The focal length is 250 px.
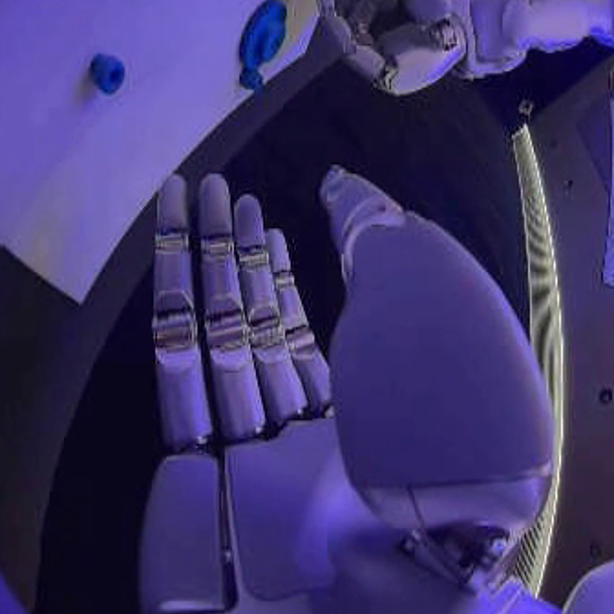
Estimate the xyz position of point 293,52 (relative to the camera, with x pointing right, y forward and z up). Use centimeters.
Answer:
(-3.1, 26.6, 27.8)

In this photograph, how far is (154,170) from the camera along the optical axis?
0.179 m

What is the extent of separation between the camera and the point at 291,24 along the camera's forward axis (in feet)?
0.694

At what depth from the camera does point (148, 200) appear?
195 millimetres

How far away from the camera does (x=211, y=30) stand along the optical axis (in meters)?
0.126

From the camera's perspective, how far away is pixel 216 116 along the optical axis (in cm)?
21.8

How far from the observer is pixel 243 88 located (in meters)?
0.229

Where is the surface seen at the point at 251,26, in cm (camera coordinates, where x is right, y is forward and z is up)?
(-5.8, 15.5, 19.0)

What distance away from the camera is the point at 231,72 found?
18.8 centimetres

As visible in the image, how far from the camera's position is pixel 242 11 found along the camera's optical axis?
13.6 cm

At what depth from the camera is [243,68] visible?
7.81 inches
